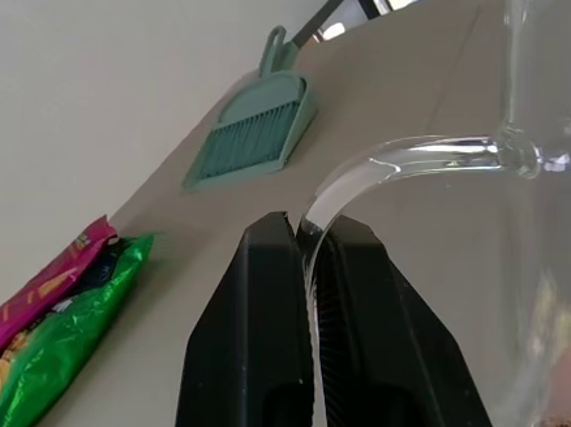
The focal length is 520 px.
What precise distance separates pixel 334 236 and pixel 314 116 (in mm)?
405

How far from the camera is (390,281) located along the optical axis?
0.073 m

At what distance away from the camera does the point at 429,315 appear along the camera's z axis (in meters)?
0.071

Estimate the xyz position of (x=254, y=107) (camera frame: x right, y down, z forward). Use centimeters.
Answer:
(-3.0, -10.4, 50.1)

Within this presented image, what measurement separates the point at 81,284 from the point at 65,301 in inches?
0.67

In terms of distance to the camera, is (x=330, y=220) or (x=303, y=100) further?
(x=303, y=100)

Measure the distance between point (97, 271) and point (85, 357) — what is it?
0.069 meters

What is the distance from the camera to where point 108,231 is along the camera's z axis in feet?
1.478

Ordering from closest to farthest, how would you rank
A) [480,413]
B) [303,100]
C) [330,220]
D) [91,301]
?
[480,413], [330,220], [91,301], [303,100]

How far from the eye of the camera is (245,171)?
0.457 metres

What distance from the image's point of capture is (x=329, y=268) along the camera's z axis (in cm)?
7.9

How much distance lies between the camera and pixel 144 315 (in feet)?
1.184

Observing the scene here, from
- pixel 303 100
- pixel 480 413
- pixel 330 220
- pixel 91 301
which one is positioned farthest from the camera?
pixel 303 100

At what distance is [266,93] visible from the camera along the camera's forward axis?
1.639 feet

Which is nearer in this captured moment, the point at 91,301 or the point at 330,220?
the point at 330,220

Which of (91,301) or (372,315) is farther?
(91,301)

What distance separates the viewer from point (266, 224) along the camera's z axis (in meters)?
0.085

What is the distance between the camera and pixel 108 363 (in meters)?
0.337

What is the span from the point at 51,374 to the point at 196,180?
23.3 cm

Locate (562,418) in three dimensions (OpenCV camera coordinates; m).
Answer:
(0.078, 0.058, 0.156)

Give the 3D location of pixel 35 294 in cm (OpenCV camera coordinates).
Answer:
(-19.8, 6.5, 40.0)

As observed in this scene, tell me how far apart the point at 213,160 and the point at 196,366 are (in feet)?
1.475

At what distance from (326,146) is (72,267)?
23.9 cm
